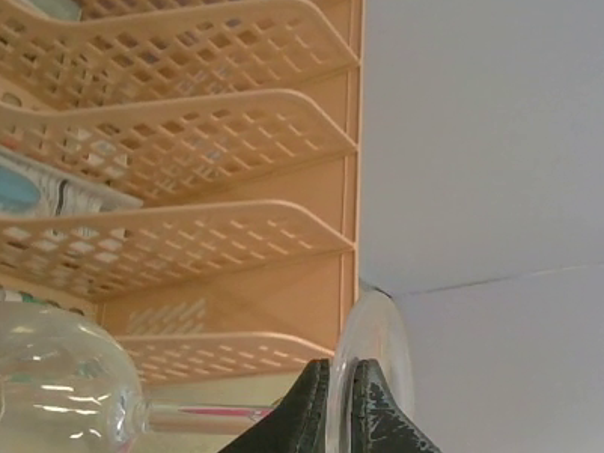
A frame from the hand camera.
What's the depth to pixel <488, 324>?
Measured from the camera, pixel <488, 324> is 0.957 m away.
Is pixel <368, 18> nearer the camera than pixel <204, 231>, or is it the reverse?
From the camera's viewpoint, the closer of pixel <368, 18> and pixel <204, 231> is pixel <204, 231>.
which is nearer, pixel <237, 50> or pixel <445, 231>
Of pixel <445, 231> and pixel <237, 50>, the one nearer the lens is pixel <237, 50>.
